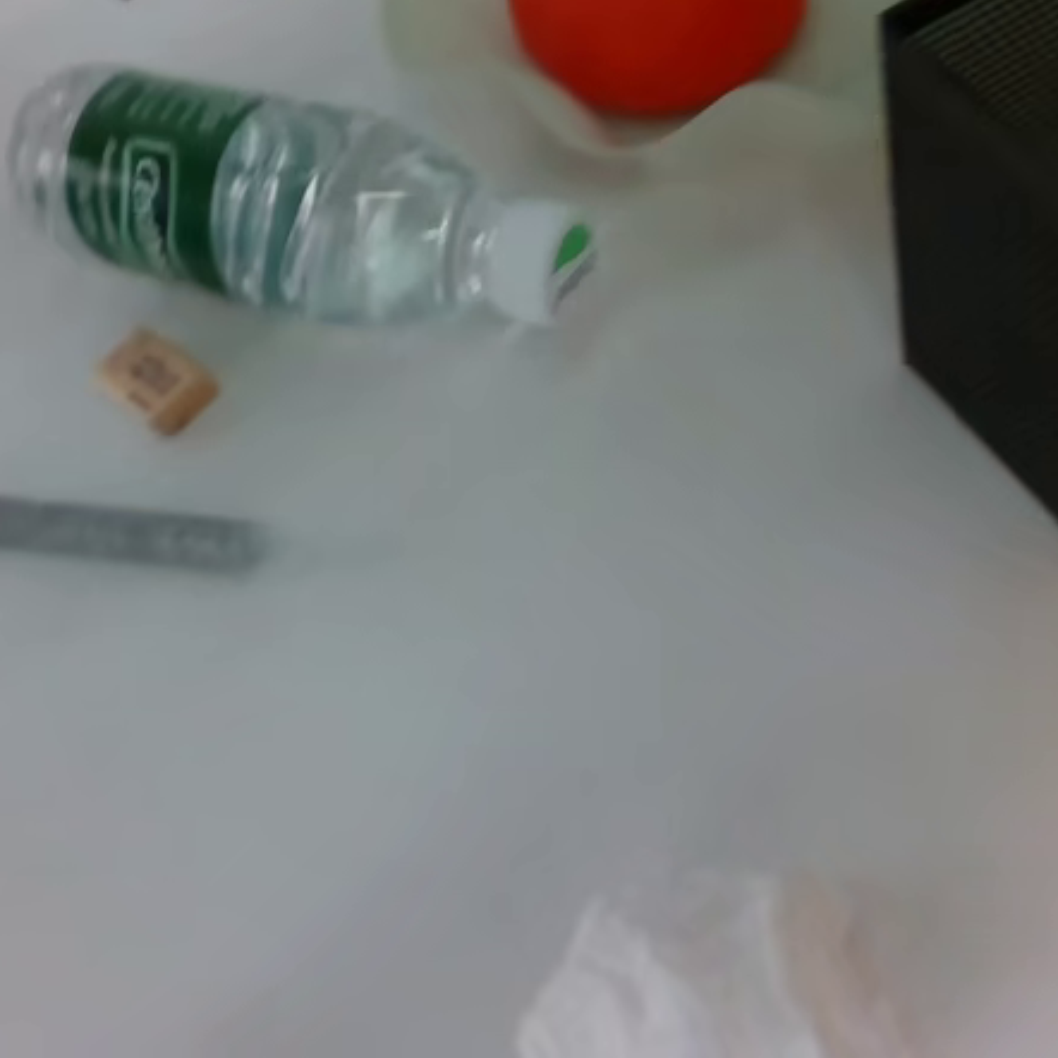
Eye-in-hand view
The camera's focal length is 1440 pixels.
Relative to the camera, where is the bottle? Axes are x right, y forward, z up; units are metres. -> [-0.064, 0.385, 0.078]
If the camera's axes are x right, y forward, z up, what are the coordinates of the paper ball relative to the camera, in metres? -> [0.036, 0.300, -0.100]
